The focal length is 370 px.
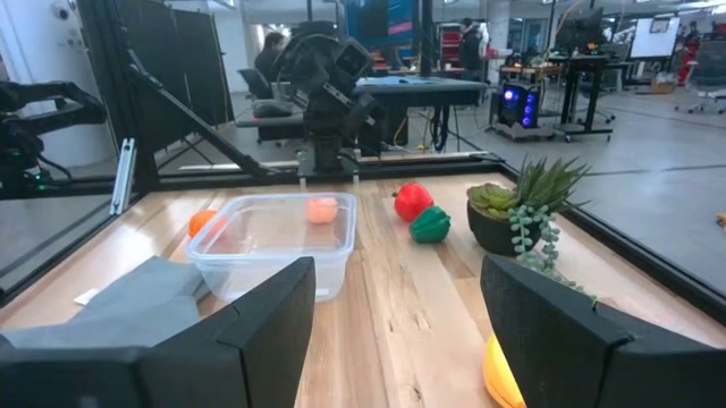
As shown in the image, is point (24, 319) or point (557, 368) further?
point (24, 319)

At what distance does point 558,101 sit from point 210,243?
5.48 m

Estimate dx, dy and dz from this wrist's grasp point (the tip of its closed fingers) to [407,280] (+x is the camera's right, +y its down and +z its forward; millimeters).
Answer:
(38, 68, 317)

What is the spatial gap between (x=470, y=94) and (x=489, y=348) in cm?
105.5

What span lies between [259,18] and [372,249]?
15.564 feet

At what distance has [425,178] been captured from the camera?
76.9 centimetres

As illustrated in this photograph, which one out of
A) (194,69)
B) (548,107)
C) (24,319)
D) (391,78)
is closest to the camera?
(24,319)

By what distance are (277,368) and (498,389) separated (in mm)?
242

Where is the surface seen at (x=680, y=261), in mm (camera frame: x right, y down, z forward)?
(1758, 308, 2035)

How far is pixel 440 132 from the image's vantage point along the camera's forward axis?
1.64 metres

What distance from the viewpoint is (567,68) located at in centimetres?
420.2

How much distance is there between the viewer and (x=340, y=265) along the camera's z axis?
1.164 feet

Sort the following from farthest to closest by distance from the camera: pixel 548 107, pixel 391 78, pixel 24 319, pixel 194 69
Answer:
pixel 548 107, pixel 194 69, pixel 391 78, pixel 24 319

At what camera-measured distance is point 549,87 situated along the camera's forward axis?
4.93 metres

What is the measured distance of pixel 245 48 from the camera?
4722mm

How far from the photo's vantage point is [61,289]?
42.2 centimetres

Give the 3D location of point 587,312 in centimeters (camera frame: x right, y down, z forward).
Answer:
(4.2, 2.0, 6.9)

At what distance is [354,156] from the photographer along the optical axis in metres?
0.83

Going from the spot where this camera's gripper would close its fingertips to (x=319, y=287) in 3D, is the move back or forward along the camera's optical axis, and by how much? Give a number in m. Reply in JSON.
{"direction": "forward", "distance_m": 0.264}

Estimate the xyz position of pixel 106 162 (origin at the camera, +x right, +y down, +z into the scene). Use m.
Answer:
(-2.753, -0.463, 3.869)

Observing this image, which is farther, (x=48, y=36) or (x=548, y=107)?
(x=548, y=107)

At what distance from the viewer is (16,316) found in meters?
0.38

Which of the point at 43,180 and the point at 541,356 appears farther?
the point at 43,180

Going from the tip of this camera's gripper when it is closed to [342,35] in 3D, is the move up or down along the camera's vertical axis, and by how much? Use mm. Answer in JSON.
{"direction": "up", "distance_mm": 299}

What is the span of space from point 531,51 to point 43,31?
504.7 centimetres

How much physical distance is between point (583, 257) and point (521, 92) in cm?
449.4

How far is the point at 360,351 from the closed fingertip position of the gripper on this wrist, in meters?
0.24
